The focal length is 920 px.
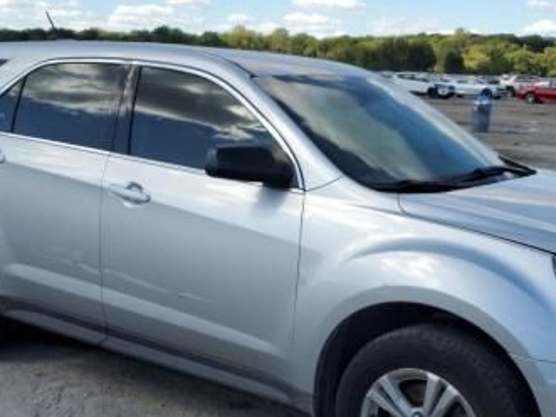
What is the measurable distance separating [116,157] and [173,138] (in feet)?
1.06

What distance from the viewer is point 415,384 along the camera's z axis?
3451 mm

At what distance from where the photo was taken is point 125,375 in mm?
5081

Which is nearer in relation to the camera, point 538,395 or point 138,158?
point 538,395

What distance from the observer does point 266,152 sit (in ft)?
12.3

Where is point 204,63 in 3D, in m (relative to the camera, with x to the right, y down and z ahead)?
(-0.34, -0.67, 4.35)

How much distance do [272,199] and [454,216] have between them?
0.78 meters

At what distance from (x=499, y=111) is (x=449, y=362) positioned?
128ft

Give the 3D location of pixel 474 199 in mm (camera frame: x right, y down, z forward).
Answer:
(803, -38, 3735)

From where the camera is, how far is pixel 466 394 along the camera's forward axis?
3.24 m

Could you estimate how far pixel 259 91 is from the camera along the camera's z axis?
4106 millimetres

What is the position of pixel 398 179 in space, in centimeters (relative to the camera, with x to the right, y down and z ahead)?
(52, -13, 392)

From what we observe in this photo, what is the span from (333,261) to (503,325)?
75 cm

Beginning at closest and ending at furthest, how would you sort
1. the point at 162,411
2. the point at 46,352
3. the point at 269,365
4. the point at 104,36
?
the point at 269,365, the point at 162,411, the point at 46,352, the point at 104,36

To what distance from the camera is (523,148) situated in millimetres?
20726

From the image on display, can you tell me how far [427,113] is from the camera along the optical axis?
15.8 feet

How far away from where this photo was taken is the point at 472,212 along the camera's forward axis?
11.5 ft

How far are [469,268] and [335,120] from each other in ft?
3.79

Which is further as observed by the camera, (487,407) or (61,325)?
(61,325)

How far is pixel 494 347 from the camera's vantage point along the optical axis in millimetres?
3269

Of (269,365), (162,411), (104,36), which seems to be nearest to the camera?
(269,365)

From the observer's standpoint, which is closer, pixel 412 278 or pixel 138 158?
pixel 412 278

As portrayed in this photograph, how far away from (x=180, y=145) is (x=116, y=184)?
14.3 inches
